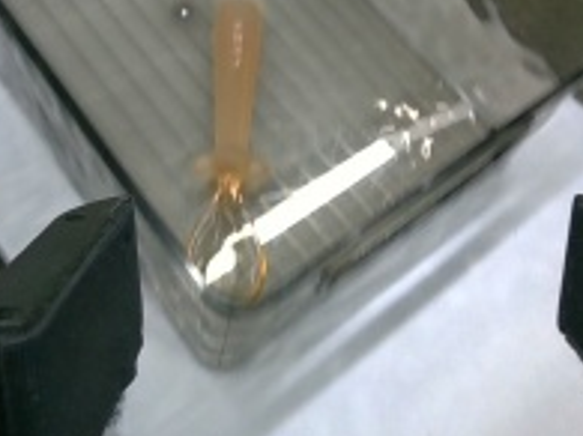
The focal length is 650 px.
estimated depth of point (440, 398)	8.6 inches
viewer distance to point (536, 312)	9.3 inches
point (243, 195) depth estimate	9.3 inches
Distance (point (97, 338), point (440, 398))	6.4 inches
point (168, 329) depth value	8.5 inches
point-to-point distance point (315, 91)–point (168, 329)	4.3 inches
